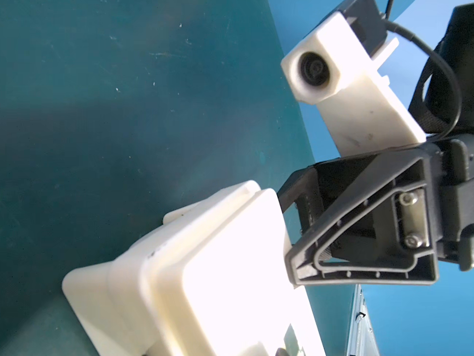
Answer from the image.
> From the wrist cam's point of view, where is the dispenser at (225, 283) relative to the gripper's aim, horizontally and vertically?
right 0.5 centimetres, up 2.9 centimetres
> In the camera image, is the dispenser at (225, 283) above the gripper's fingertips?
yes
